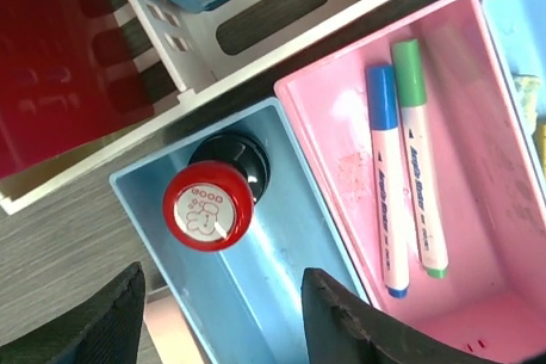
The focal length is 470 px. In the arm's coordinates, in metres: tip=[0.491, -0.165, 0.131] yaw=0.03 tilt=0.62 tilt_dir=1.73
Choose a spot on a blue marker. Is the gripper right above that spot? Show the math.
Blue marker: pixel (382, 86)
Spot straight below the gripper: (236, 239)
Offset right in the picture ≈ 0.064 m
Offset up in the picture ≈ 0.057 m
Picture right, in the arm's axes = (cos(yaw), sin(yaw)) = (cos(0.03), sin(0.03)) = (1.000, 0.030)
Picture up, in the arm's axes = (-sin(yaw), cos(yaw)) = (-0.030, 1.000)
Move = offset right * picture right + offset up * picture up = 0.064 * (1.000, 0.030) + 0.057 * (-0.030, 1.000) = (0.062, 0.059) m
New position = tip + move = (0.491, -0.165) + (0.062, 0.059) = (0.553, -0.106) m
Distance to move = sqrt(0.062^2 + 0.059^2) = 0.086 m
Lined up (within 0.02 m)? 0.086 >= 0.02, so no
